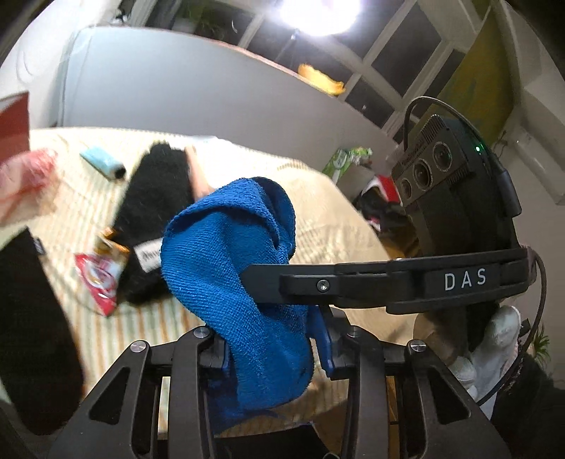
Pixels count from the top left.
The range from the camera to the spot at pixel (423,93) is 131.9 centimeters.
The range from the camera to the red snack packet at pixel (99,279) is 11.4 centimeters.
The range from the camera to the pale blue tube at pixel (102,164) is 17.7 centimeters.
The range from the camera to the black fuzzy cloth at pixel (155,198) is 16.2 centimeters.
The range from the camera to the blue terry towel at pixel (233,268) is 8.9 centimeters.
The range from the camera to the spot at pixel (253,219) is 10.0 centimeters.
